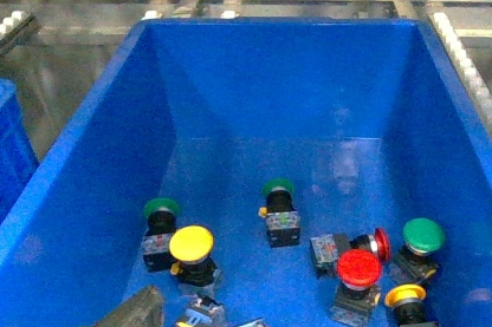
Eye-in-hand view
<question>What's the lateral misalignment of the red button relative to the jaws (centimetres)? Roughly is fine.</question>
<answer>Estimate: 4cm right.</answer>
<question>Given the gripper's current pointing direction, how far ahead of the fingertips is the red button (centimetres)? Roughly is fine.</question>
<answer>About 25cm, forward only.</answer>
